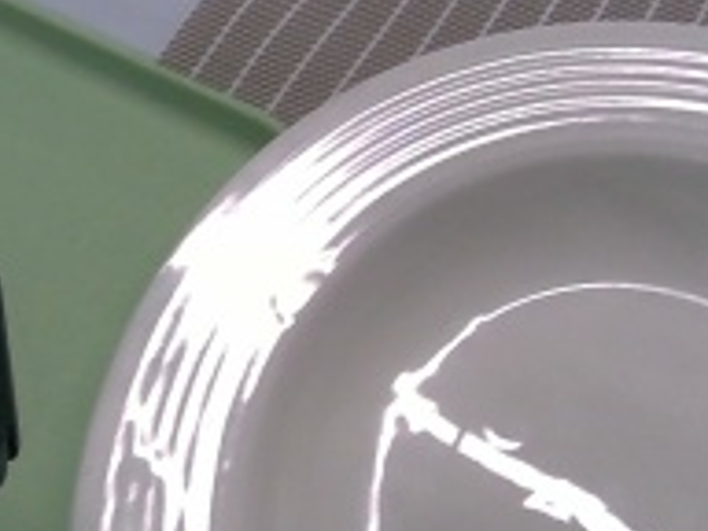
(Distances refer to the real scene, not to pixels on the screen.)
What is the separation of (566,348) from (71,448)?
11.5 cm

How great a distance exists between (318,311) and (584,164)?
0.221ft

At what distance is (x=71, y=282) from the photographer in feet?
0.660

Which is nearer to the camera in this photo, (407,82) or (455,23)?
(407,82)

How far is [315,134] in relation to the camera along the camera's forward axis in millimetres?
174

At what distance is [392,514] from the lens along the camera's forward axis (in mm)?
167

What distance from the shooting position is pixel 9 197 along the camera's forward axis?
21.2 cm

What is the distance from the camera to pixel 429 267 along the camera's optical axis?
17.7 cm

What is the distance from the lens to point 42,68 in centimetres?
22.9

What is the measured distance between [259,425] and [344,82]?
105 millimetres

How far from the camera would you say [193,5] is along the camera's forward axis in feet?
0.774

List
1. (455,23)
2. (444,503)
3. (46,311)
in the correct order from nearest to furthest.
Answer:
1. (444,503)
2. (46,311)
3. (455,23)

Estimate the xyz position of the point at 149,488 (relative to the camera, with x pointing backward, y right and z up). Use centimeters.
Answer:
(-14.9, -3.8, -4.2)

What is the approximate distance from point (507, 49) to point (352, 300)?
0.067m

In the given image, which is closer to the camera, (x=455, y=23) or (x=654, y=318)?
(x=654, y=318)

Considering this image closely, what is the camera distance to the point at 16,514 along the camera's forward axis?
178 mm

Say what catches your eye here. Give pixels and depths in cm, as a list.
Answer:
- plate (658, 418): 17.4 cm

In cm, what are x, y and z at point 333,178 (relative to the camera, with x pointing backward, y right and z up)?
(-17.2, -0.4, 1.9)
